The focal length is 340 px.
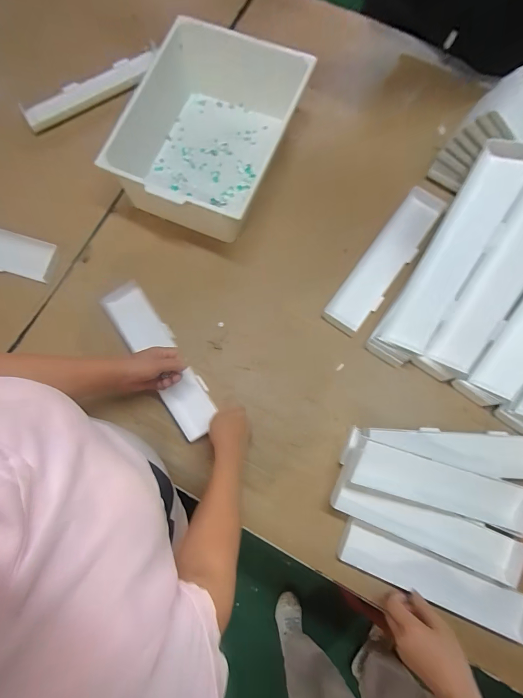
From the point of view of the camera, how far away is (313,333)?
691 millimetres

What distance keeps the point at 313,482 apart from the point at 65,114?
3.147 feet

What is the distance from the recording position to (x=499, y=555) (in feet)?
1.944

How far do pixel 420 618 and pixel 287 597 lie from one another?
2.681ft

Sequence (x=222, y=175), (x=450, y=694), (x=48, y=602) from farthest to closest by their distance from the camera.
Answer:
(x=222, y=175), (x=450, y=694), (x=48, y=602)

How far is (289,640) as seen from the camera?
1.022 meters

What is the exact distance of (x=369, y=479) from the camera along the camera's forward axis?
561mm

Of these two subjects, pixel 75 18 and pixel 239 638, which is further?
pixel 75 18

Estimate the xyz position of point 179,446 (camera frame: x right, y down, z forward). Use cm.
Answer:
(-15.6, 18.6, 59.2)

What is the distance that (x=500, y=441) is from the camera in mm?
653

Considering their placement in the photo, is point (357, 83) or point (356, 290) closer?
point (356, 290)

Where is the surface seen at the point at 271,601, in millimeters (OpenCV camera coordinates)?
(32, 932, 1120)

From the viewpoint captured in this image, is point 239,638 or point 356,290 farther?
point 239,638

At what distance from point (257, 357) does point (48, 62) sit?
1360 mm

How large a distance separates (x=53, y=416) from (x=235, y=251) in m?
0.526

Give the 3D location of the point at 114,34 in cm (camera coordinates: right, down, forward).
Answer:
(-45.3, -90.4, 112.8)

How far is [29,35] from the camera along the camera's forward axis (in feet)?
4.030

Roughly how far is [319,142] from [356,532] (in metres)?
0.829

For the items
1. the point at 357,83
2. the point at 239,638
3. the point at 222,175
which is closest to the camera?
the point at 222,175

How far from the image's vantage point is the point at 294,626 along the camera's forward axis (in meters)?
1.058

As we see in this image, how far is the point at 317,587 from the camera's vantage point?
1136 millimetres

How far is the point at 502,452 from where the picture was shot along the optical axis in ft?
2.104

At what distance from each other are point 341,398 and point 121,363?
406 mm
